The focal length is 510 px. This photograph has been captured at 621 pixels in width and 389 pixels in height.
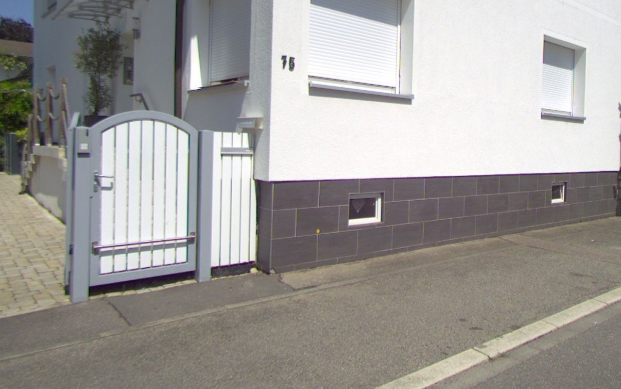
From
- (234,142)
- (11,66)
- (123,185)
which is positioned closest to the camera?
(123,185)

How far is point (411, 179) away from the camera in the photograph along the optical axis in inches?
264

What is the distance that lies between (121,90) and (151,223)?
18.1 feet

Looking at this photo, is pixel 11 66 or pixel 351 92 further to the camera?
pixel 11 66

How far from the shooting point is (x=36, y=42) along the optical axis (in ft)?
55.3

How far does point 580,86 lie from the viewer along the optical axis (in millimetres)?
9425

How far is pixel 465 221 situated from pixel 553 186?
101 inches

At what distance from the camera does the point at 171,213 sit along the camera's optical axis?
5290 mm

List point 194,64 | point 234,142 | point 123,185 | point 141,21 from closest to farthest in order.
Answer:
point 123,185 < point 234,142 < point 194,64 < point 141,21

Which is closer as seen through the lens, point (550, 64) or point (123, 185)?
point (123, 185)

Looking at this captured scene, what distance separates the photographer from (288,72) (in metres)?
5.49

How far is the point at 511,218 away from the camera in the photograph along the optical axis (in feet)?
26.6

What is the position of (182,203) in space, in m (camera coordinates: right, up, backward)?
(-1.25, -0.07, -5.32)

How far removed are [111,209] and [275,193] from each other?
1548mm

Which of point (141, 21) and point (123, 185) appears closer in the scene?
point (123, 185)

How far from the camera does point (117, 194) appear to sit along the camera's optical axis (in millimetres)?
4899

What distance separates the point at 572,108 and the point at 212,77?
6.99 meters

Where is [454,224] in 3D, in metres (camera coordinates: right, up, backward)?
(2.10, -0.42, -7.28)

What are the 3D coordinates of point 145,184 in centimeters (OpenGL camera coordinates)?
(-155, 10, -511)

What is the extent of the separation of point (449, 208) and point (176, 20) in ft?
15.1

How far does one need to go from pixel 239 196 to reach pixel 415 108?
8.57 ft

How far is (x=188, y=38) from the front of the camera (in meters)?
7.10

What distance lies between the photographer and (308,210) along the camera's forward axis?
228 inches
